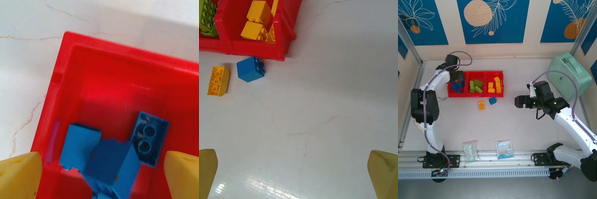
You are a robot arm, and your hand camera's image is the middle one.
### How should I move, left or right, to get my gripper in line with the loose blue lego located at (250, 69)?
That's left.

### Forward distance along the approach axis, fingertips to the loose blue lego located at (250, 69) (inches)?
Approx. 8.6 inches.

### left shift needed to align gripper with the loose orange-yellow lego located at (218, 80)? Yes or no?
Yes

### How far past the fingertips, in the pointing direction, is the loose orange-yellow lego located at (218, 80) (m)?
0.242 metres more.

